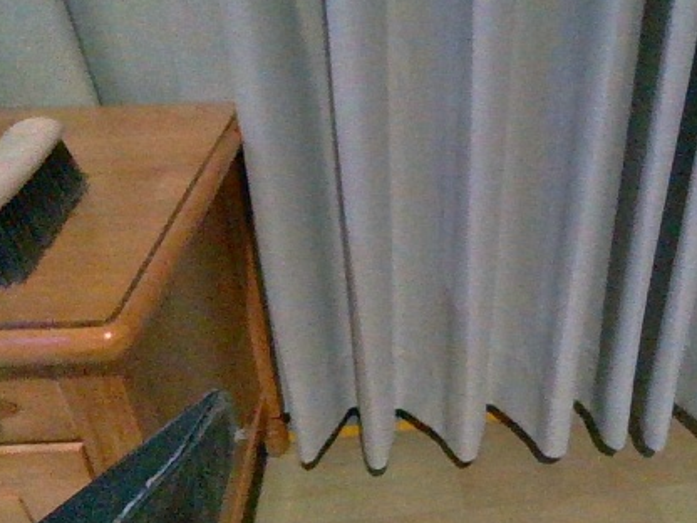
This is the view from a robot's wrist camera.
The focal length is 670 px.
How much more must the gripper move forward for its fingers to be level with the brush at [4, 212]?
Approx. 30.5cm
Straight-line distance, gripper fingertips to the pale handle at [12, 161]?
Approx. 44.1cm
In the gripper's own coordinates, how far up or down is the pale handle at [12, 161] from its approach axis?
Down by 8.5cm
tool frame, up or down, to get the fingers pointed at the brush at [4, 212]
Down
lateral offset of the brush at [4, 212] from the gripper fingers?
Left by 29.0cm
